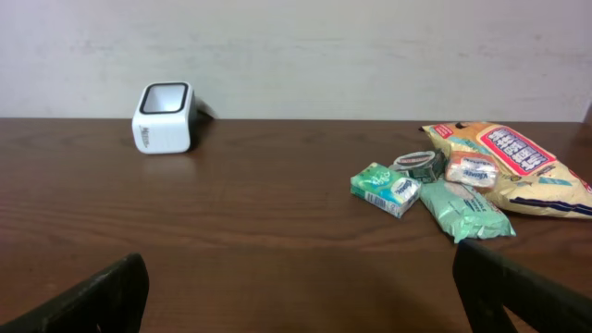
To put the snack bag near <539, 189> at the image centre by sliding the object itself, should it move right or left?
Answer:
left
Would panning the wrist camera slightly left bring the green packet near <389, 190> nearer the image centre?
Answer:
no
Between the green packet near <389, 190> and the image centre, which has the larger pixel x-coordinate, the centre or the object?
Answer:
the object
